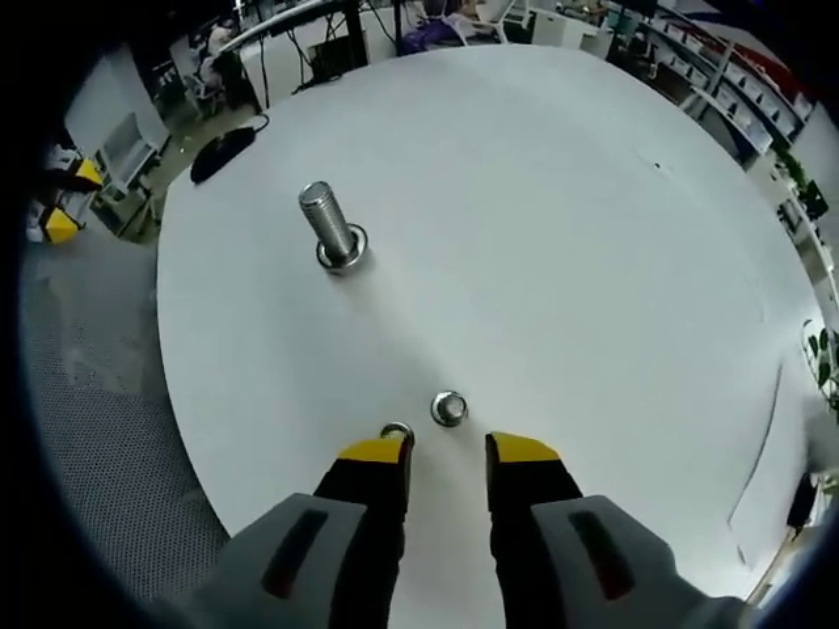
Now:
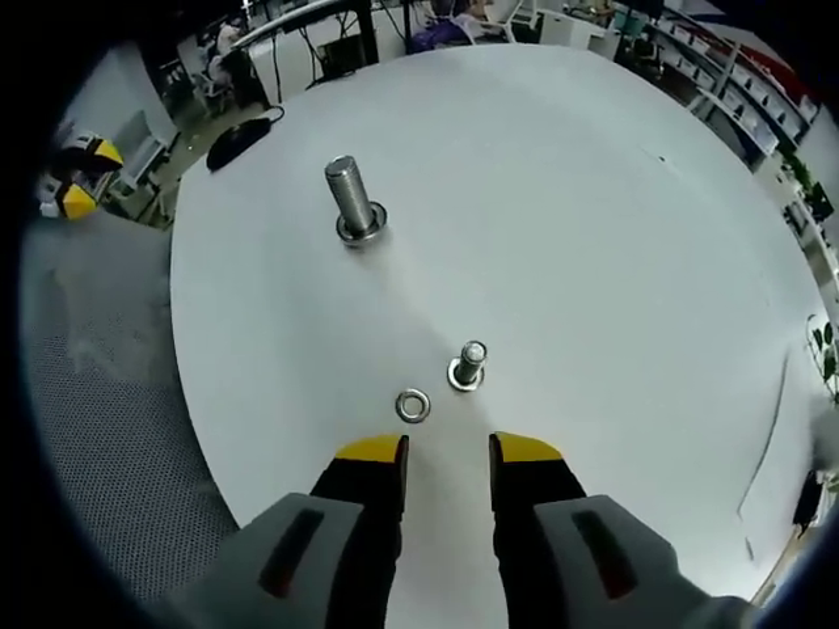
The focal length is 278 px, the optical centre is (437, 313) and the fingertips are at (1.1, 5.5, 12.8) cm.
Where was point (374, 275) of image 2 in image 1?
[358, 301]
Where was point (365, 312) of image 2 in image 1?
[349, 341]
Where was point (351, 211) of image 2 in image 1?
[330, 238]
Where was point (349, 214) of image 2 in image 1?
[328, 240]
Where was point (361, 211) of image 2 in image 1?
[340, 237]
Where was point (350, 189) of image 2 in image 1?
[327, 216]
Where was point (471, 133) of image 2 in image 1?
[459, 141]
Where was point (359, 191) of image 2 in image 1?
[337, 218]
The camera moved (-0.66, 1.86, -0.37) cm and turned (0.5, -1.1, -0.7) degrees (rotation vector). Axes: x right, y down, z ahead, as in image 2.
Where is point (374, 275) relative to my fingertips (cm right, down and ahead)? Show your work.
In image 1: (358, 301)
Lens distortion: small
Corrected for the turn = (358, 301) rotated by (-0.5, 1.1, 0.7) degrees = (364, 303)
Disparity in y = 303 - 275 = 28 px
Pixels from centre = 303 - 313 = -10 px
Depth = (focal length * move down - pixels from centre * move ahead) / disparity = (278 * 1.86 - (-10) * (-0.37)) / 28 = (517.08 - 3.7) / 28 = 513.38 / 28 = 18.3 cm
Right of the camera ~ -4.3 cm
Down from the camera ~ -2.6 cm
From the fingertips = (right, down, depth) - fingertips = (-4.3, -2.6, 18.3) - (1.1, 5.5, 12.8) = (-5.4, -8.1, 5.5) cm
Between the fingers? no
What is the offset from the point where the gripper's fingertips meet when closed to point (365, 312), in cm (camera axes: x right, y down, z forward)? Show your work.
In image 1: (349, 341)
Lens distortion: small
Corrected for the turn = (349, 341) rotated by (-0.5, 1.1, 0.7) degrees = (354, 342)
Disparity in y = 342 - 312 = 30 px
Pixels from centre = 342 - 313 = 29 px
Depth = (focal length * move down - pixels from centre * move ahead) / disparity = (278 * 1.86 - 29 * (-0.37)) / 30 = (517.08 - (-10.73)) / 30 = 527.81 / 30 = 17.6 cm
Right of the camera = (x - centre x) * depth / focal length = (365 - 437) * 17.6 / 278 = -4.6 cm
Down from the camera = (y - centre y) * depth / focal length = (312 - 313) * 17.6 / 278 = -0.1 cm
From the fingertips = (right, down, depth) - fingertips = (-4.6, -0.1, 17.6) - (1.1, 5.5, 12.8) = (-5.7, -5.6, 4.8) cm
Between the fingers? no
